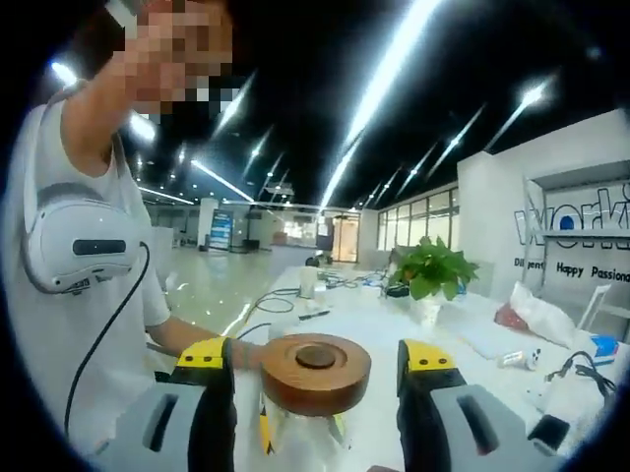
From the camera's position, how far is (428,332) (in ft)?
1.750

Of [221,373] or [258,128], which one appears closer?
[221,373]

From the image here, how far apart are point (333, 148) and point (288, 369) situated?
398.3 cm

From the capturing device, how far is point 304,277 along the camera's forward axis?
2.938 feet

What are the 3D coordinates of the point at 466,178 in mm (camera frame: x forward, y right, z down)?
(2830, 2437, -1058)

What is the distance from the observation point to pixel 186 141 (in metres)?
3.156

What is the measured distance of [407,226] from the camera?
17.671 ft

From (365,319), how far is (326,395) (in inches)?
23.94

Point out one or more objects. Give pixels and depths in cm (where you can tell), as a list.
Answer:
- potted plant [433,267]: 67.7 cm
- round brown wooden lid [315,372]: 10.8 cm
- can [300,433]
- plastic bag [536,320]

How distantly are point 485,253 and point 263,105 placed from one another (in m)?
3.894

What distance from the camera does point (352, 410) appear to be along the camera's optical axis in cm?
23.9

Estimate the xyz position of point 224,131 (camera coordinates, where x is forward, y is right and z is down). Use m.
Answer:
(3.070, -1.721, -1.948)

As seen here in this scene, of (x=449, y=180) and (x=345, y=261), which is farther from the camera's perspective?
(x=345, y=261)

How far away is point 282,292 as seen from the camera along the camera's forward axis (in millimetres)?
900

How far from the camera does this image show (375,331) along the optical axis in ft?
1.820

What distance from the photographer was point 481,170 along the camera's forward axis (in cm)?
247.6

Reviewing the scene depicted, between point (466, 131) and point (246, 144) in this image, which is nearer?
point (466, 131)

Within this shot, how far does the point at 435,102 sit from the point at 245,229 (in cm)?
534.5
